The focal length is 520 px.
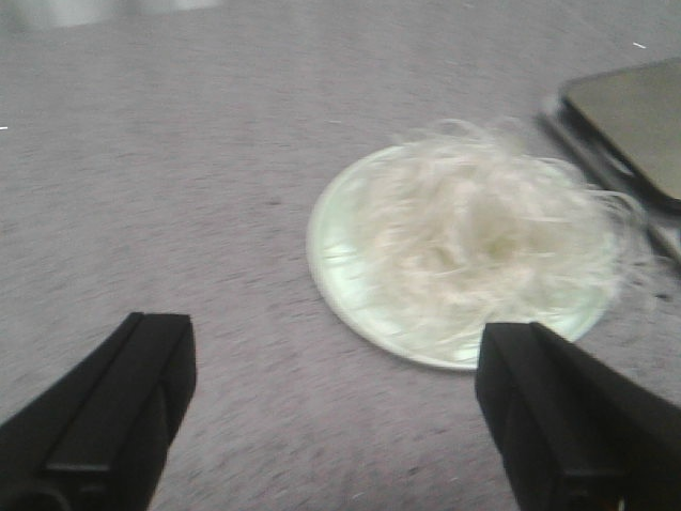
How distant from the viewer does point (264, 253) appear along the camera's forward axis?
13.73 inches

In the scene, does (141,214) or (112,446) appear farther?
(141,214)

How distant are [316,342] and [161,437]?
0.217m

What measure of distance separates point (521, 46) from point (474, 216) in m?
0.333

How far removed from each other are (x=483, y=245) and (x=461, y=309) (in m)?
0.036

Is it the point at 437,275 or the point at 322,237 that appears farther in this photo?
the point at 322,237

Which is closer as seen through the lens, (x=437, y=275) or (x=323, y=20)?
(x=437, y=275)

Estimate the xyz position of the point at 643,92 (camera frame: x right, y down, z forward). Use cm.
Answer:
(22.6, -12.2, 38.9)

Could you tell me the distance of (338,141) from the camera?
423mm

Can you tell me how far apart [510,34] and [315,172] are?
282 millimetres

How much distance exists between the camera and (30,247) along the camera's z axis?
1.182 ft

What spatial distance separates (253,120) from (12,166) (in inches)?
7.62

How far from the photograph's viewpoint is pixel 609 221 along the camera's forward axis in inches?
13.98

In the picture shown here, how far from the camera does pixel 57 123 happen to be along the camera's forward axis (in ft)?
1.486

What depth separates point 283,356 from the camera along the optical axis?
0.300 metres

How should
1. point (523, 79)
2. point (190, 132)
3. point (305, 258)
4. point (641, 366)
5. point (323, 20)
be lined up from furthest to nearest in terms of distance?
1. point (323, 20)
2. point (523, 79)
3. point (190, 132)
4. point (305, 258)
5. point (641, 366)

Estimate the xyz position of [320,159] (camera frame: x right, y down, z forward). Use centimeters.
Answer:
(-1.6, -7.5, 40.9)

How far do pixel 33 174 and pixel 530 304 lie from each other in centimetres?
37.4

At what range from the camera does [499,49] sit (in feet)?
1.670

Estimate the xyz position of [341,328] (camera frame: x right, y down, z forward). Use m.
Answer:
(0.001, 0.043, 0.311)

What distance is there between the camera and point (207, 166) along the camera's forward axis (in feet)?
1.340

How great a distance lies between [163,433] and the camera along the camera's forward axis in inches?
3.53

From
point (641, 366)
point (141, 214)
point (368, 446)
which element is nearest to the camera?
point (368, 446)
